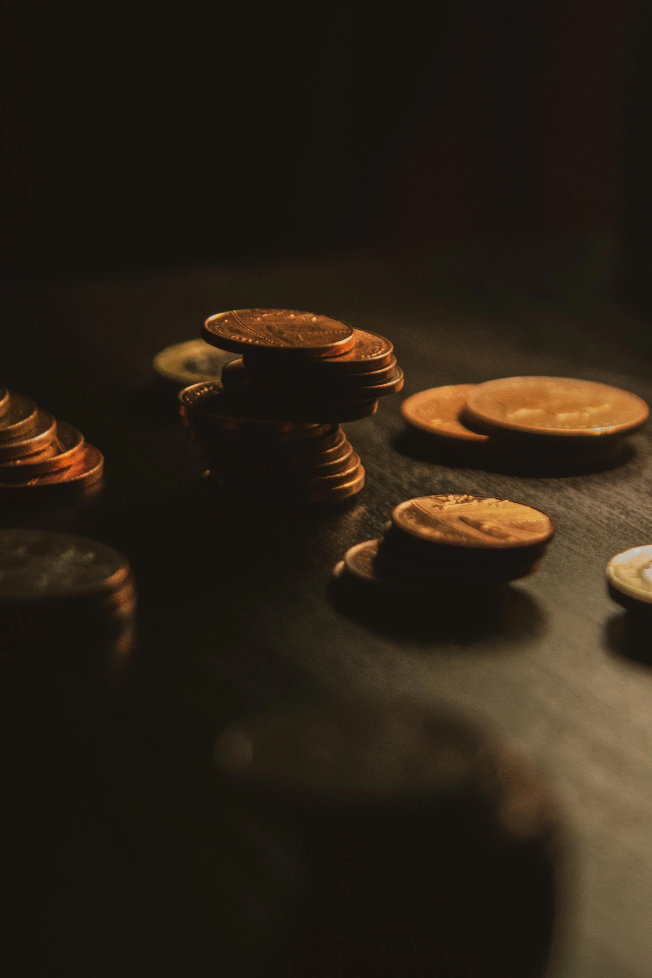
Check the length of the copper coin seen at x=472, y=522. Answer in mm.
20mm.

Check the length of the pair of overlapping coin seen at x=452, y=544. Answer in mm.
27mm.

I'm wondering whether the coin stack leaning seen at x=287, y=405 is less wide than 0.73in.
Nope.

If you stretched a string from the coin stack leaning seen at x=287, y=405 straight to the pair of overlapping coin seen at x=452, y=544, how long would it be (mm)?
Somewhere around 39mm.

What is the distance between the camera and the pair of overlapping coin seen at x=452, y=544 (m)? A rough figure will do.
Close to 0.20m.

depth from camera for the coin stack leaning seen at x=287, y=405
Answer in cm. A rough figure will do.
The camera is 22cm from the coin stack leaning seen at x=287, y=405.

